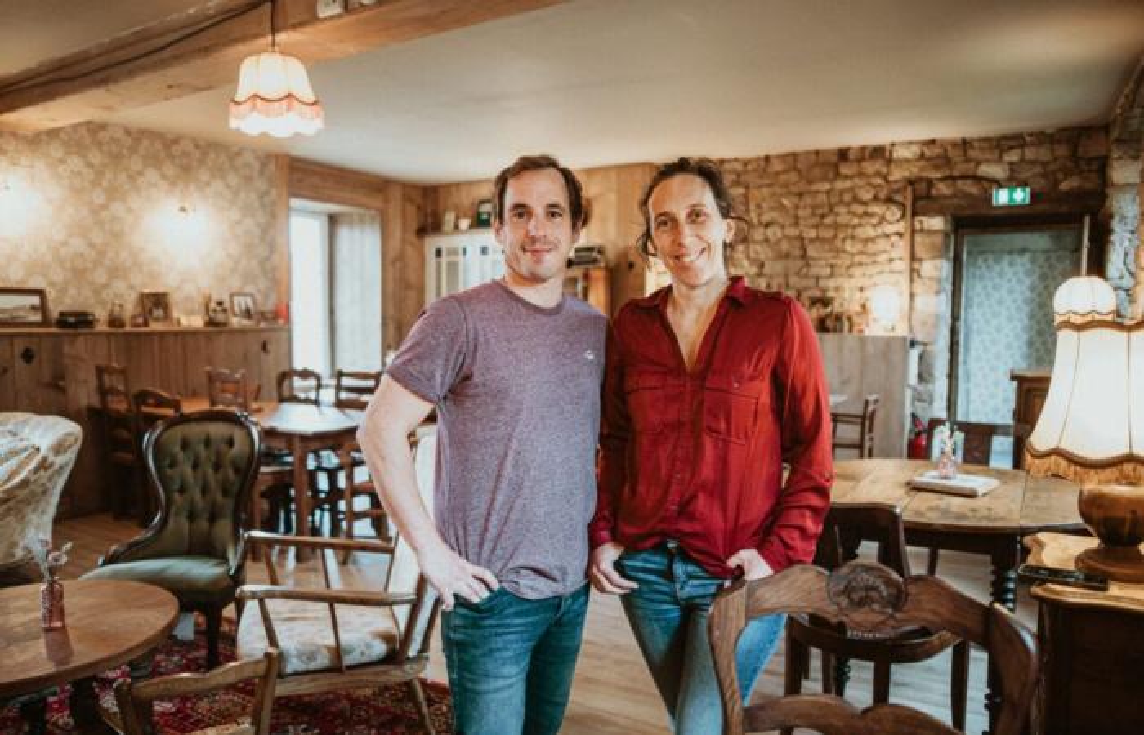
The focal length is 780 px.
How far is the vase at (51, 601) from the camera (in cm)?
229.7
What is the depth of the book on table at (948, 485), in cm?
326.2
